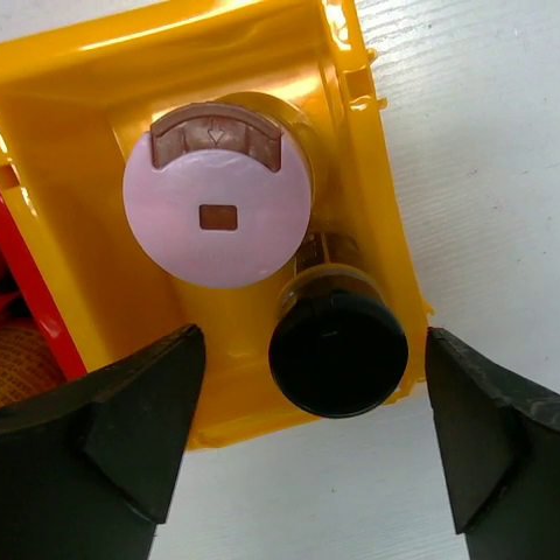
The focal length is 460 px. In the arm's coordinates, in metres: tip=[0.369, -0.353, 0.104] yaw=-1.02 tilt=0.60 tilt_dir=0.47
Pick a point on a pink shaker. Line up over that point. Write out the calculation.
Pink shaker: pixel (217, 189)
Where the gripper would land: (313, 335)
Error right in the picture ≈ -0.023 m
Error up in the picture ≈ 0.050 m
Picture right, in the arm's axes = (cos(yaw), sin(yaw)) = (cos(-1.02), sin(-1.02)) = (0.523, -0.852)
Picture up, in the arm's axes = (-sin(yaw), cos(yaw)) = (0.852, 0.523)
Move = error right · picture right + error up · picture up = -0.023 · (0.523, -0.852) + 0.050 · (0.852, 0.523) = (0.031, 0.046) m
New position = tip + move = (0.369, -0.353) + (0.031, 0.046) = (0.400, -0.307) m
Length of the move = √(0.031² + 0.046²) = 0.055 m
Lined up already (within 0.02 m)? 0.055 ≥ 0.02, so no
